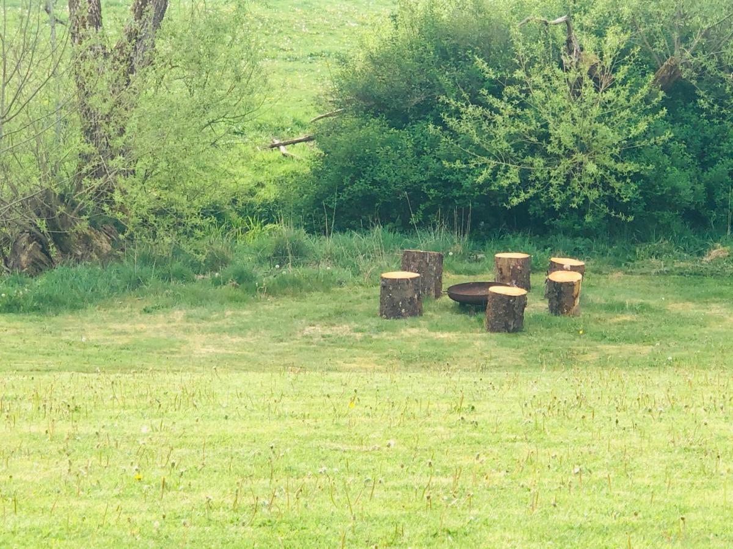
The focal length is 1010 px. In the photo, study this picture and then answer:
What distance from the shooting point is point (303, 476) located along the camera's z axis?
6570mm

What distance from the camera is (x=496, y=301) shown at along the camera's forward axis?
47.5 feet

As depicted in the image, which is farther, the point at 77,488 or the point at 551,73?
the point at 551,73

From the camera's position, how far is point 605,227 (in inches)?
802

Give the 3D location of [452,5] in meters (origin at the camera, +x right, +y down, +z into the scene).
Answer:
(1.92, -6.04, 22.73)

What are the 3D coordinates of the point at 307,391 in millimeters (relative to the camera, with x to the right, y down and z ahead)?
(-559, 1109, 9617)

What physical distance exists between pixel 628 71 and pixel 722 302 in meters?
6.55

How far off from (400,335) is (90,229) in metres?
7.17

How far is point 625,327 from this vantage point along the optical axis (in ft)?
47.9

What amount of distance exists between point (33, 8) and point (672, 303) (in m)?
16.0

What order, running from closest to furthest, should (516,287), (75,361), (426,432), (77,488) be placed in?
(77,488) < (426,432) < (75,361) < (516,287)

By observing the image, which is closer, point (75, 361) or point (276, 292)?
point (75, 361)

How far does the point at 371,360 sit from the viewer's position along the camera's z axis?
516 inches

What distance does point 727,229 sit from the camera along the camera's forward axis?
20531 mm

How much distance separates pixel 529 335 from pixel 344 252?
5.55 metres

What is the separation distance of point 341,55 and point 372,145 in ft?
13.1

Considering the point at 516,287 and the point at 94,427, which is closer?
the point at 94,427

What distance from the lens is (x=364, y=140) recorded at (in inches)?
849

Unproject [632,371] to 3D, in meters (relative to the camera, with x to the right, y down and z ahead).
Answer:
(3.11, 1.13, 11.84)

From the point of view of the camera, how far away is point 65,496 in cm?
618

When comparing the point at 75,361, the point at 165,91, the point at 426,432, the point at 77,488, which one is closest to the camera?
the point at 77,488

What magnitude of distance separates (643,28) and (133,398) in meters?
15.7

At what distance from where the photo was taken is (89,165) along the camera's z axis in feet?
56.6
